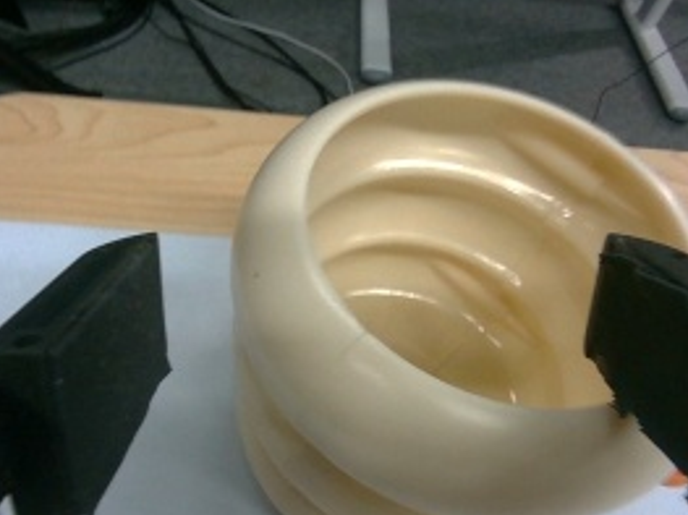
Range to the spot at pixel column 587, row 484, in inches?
3.8 in.
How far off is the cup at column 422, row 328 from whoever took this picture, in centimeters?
19.1 cm.
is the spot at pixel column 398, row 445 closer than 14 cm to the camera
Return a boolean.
True
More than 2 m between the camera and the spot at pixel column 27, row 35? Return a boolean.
False
